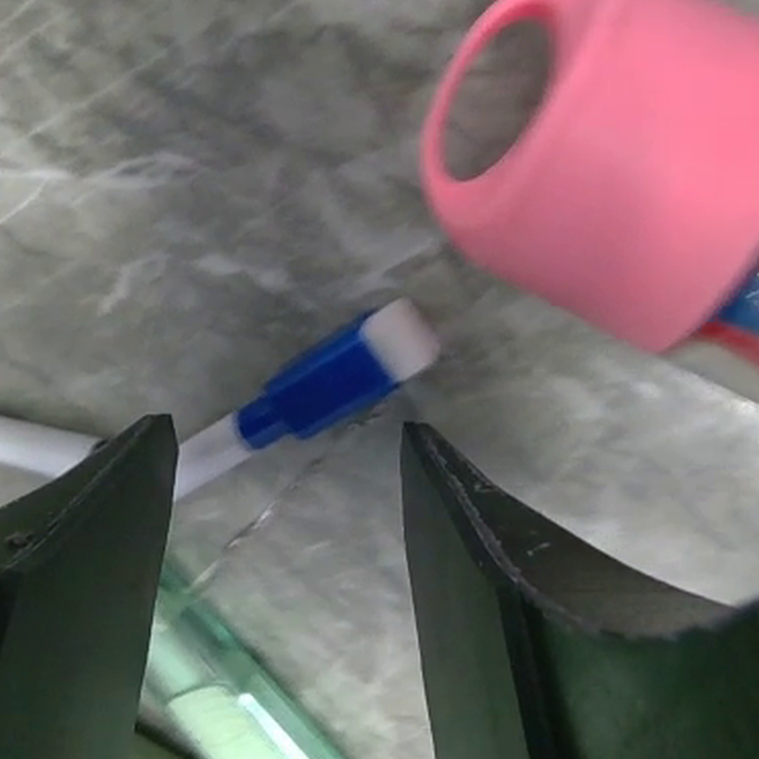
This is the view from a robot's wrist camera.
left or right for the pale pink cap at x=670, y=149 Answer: Right
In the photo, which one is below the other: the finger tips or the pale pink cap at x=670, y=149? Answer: The finger tips
